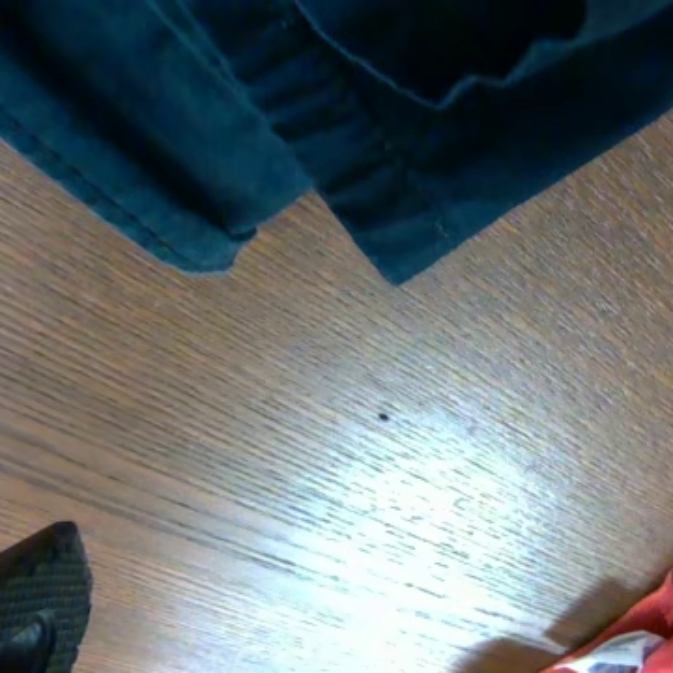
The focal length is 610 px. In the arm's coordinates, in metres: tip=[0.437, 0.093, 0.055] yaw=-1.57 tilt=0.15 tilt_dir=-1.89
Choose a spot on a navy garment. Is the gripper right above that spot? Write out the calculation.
Navy garment: at (195, 109)
Where the gripper would land: (346, 350)
Error right in the image ≈ -0.024 m
Error up in the image ≈ 0.062 m
Image right, in the arm's axes = (cos(yaw), sin(yaw)) = (cos(-1.57), sin(-1.57)) = (0.001, -1.000)
Image up, in the arm's axes = (-sin(yaw), cos(yaw)) = (1.000, 0.001)
Move = error right · image right + error up · image up = -0.024 · (0.001, -1.000) + 0.062 · (1.000, 0.001) = (0.062, 0.024) m
Target = tip + move = (0.437, 0.093) + (0.062, 0.024) = (0.499, 0.117) m
Distance to move = √(0.062² + 0.024²) = 0.066 m
Lined up (within 0.02 m)? 0.066 ≥ 0.02, so no
